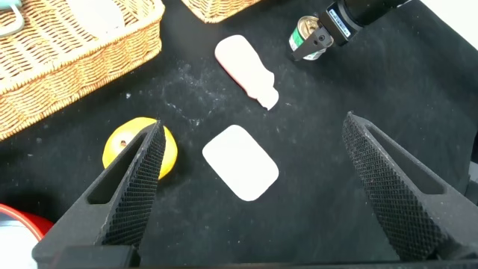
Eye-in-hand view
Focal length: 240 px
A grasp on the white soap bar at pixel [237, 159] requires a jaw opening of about 0.087 m.
